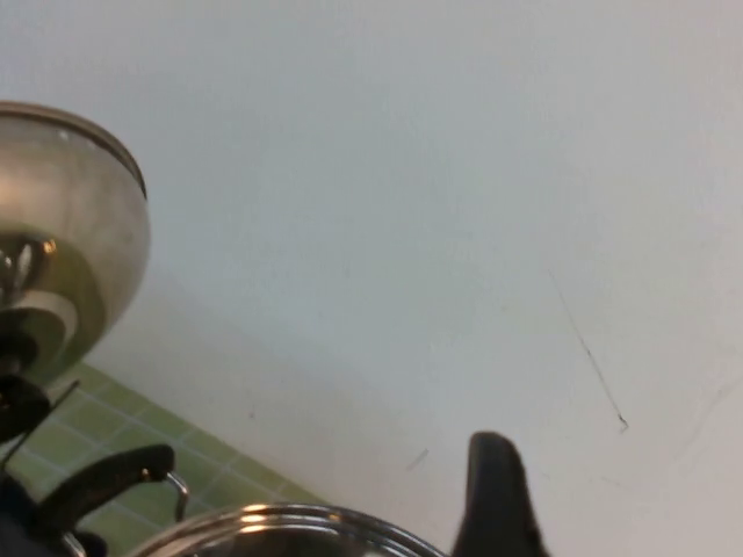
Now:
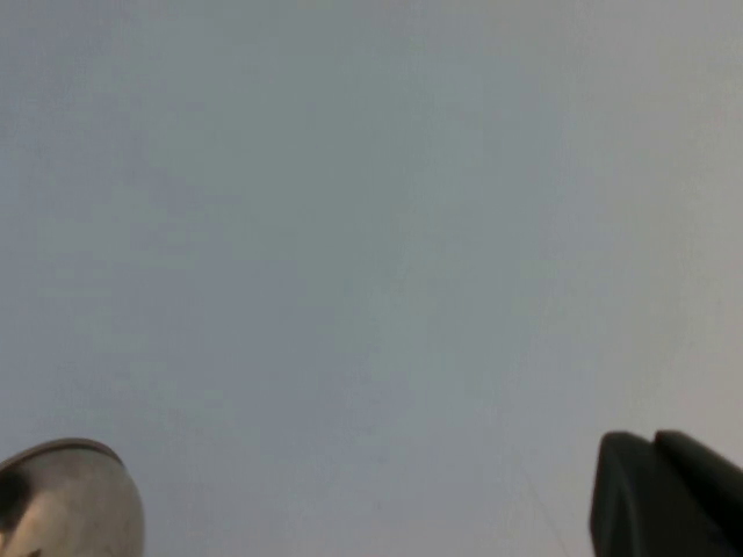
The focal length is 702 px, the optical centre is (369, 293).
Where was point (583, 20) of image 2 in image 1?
out of view
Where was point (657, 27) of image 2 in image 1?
out of view
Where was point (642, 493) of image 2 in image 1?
on the gripper
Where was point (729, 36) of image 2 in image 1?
out of view
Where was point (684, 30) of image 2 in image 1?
out of view
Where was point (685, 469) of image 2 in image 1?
on the gripper
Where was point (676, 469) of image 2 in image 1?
on the gripper
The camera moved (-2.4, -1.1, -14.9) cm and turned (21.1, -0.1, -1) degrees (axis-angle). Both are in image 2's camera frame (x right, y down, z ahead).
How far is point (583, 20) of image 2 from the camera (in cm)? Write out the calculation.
Match in image 1: out of view, so can't triangulate
Depth ≈ 40.3 cm
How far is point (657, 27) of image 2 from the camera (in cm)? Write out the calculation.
Match in image 1: out of view, so can't triangulate
Depth ≈ 40.4 cm
